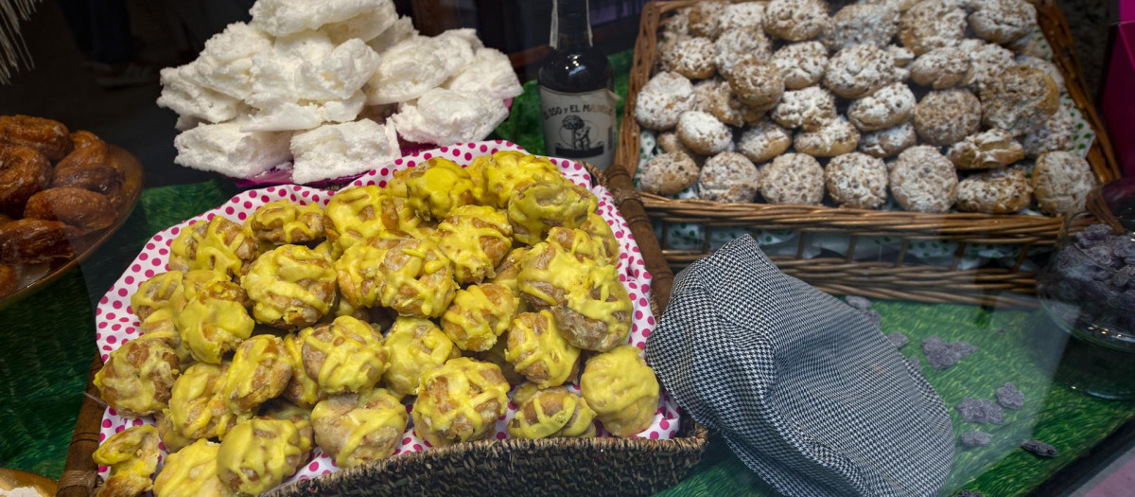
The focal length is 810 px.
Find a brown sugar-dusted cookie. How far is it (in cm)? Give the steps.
Position in the image: (986, 151)
Opposite edges: (946, 154), (1022, 147)
Span in pixels = √((1022 - 946)² + (154 - 147)²) = 76 px
True span ≈ 6.2 cm
Depth = focal length · true span / span in pixels = 810 · 6.2 / 76 = 66.1 cm
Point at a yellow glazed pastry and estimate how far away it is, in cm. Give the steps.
Position in the image: (358, 427)
Opposite edges: (316, 433), (407, 417)
Span in pixels = √((407 - 316)² + (433 - 417)²) = 92 px
True span ≈ 5.1 cm
Depth = focal length · true span / span in pixels = 810 · 5.1 / 92 = 44.9 cm
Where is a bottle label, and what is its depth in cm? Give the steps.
Position in the image: (579, 125)
Opposite edges: (539, 87), (614, 154)
Span in pixels = √((614 - 539)² + (154 - 87)²) = 101 px
True span ≈ 8.9 cm
Depth = focal length · true span / span in pixels = 810 · 8.9 / 101 = 71.4 cm
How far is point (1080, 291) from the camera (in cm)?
58.2
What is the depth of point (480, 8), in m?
0.729
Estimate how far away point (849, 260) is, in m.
0.670
